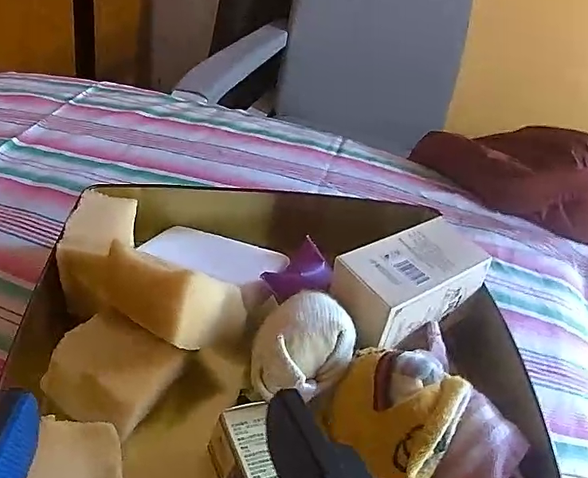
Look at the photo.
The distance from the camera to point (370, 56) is 100.1cm.
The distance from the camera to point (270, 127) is 56.9cm.
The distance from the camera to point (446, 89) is 97.9cm.
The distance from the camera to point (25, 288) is 30.2cm.
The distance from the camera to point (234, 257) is 33.0cm.
